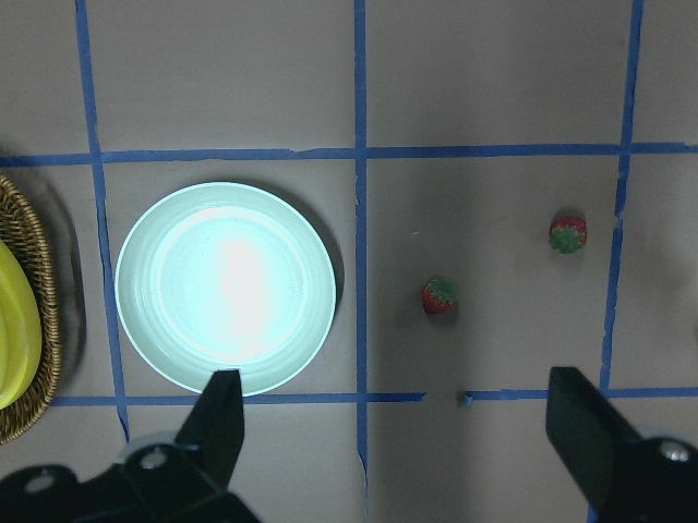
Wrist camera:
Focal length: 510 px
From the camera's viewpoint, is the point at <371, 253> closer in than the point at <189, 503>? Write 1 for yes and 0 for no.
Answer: 0
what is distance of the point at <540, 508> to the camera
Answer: 530 millimeters.
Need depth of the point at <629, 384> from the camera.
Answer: 503 millimeters.
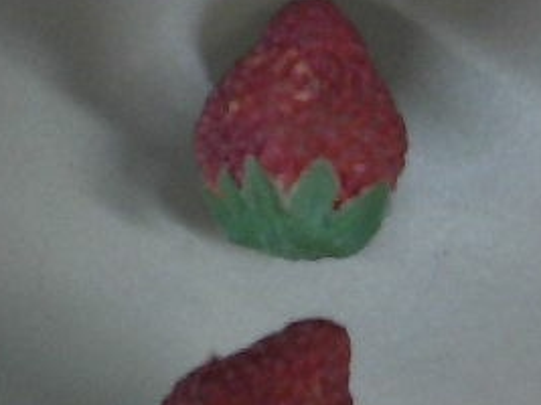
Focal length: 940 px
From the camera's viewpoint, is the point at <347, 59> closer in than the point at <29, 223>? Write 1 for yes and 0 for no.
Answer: 1
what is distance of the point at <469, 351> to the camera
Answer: 194 millimeters.
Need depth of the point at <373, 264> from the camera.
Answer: 181 millimeters.
